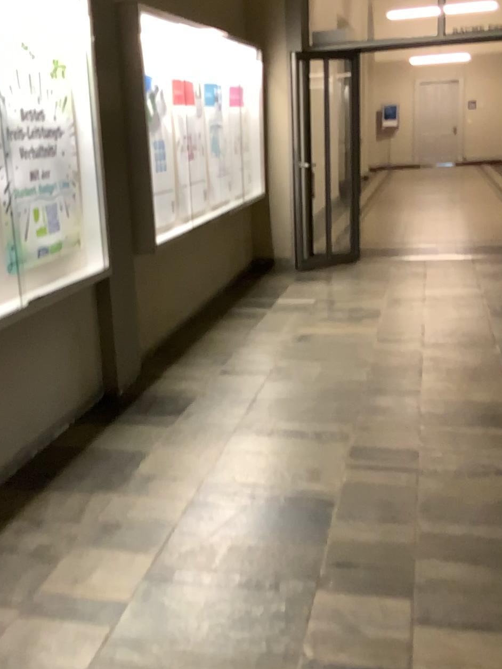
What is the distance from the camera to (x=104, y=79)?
4.53 m

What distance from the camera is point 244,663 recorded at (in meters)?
2.39

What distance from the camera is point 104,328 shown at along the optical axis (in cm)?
466

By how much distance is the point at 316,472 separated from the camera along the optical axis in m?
3.65

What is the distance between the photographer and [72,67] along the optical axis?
4.20 m

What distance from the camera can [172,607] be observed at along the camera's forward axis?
2667 millimetres

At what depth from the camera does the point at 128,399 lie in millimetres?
4740

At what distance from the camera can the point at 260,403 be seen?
451 centimetres

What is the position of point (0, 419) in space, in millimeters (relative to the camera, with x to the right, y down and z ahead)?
(-1105, 377, 3692)

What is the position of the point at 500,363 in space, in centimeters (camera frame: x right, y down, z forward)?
(144, 17, 502)

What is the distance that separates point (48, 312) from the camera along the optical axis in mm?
4090

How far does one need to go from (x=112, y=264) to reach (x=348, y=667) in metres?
2.80

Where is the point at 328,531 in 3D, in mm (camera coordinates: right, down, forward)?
(281, 719, 3133)

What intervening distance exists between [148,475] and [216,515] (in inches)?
20.3
